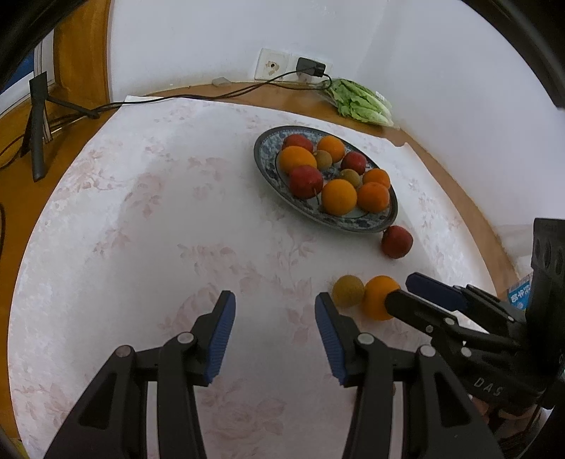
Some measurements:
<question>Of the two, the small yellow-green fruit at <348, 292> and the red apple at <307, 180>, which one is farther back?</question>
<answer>the red apple</answer>
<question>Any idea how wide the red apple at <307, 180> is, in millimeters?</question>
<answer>30 mm</answer>
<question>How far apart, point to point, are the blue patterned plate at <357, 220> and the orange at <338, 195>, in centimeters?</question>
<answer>4.2 cm</answer>
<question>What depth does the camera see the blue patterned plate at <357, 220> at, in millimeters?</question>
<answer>204 mm</answer>
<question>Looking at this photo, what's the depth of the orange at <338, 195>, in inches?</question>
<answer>7.0 in</answer>
